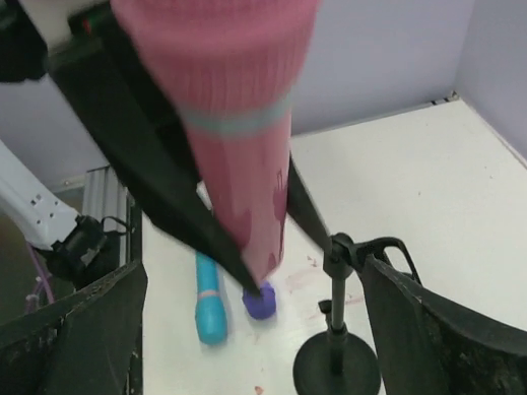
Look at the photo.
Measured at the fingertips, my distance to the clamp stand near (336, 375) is 16.7 inches.
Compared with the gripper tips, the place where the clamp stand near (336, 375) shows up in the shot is lower.
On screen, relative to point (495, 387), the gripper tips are higher.
